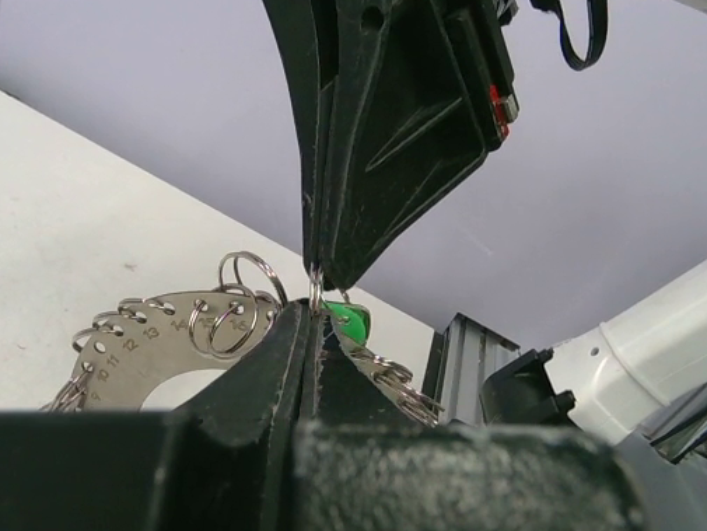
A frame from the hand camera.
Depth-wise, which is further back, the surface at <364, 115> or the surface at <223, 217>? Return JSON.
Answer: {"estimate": "surface at <223, 217>"}
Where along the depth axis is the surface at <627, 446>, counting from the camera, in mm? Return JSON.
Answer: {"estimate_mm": 672}
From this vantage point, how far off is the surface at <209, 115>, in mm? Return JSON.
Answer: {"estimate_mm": 706}
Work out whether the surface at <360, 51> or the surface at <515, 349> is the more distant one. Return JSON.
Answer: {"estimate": "surface at <515, 349>"}
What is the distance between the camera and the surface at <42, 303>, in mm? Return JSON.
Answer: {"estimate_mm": 449}
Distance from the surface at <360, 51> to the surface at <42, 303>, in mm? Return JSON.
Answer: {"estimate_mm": 397}
